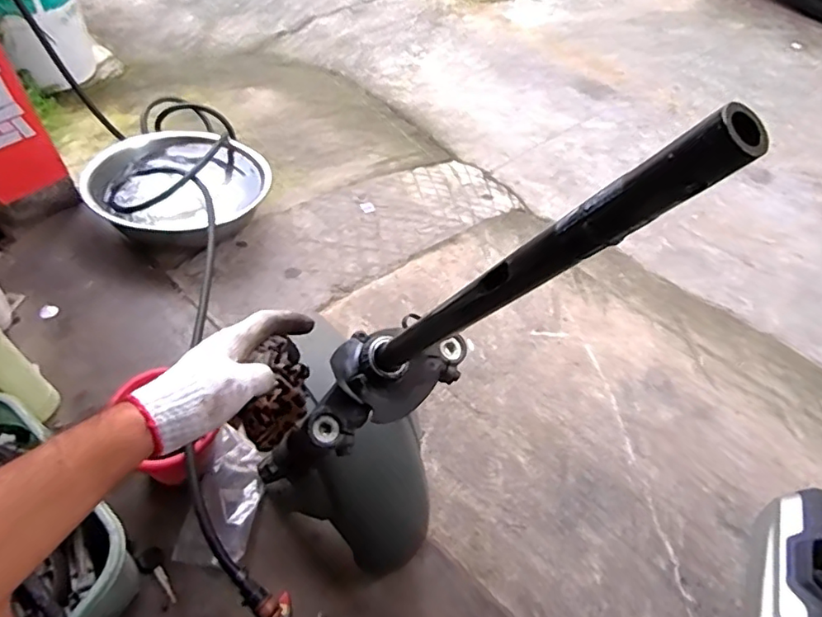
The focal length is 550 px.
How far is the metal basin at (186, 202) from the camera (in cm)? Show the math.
Edges: (78, 186), (271, 186)
Physical size ≈ 40.8 cm
Size in pixels = 271 − 78 = 193 px
Distance from the camera = focal length × physical size / size in pixels = 550 × 40.8 / 193 = 116.3 cm
